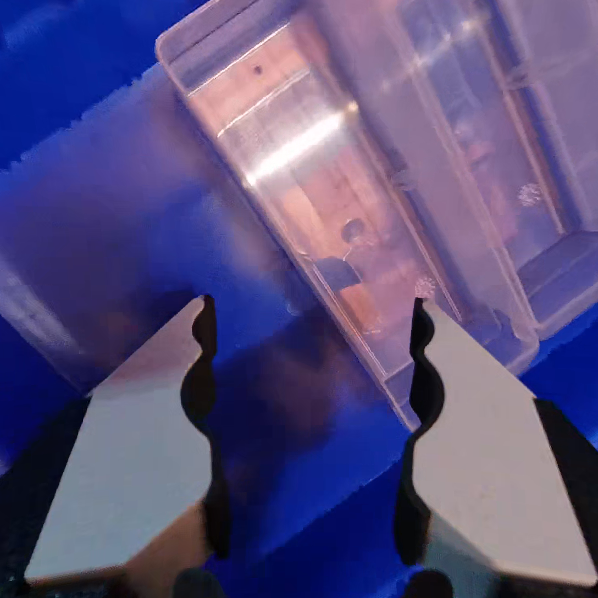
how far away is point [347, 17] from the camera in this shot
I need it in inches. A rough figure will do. About 6 in from the camera.
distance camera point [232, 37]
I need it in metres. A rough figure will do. It's 0.15 m away.
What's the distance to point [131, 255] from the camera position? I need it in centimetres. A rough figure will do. Close to 16 cm.
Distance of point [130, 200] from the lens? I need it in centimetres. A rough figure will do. 16 cm or so.
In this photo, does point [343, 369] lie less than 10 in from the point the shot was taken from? Yes
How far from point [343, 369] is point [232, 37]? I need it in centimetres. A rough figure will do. About 12 cm, straight-line.
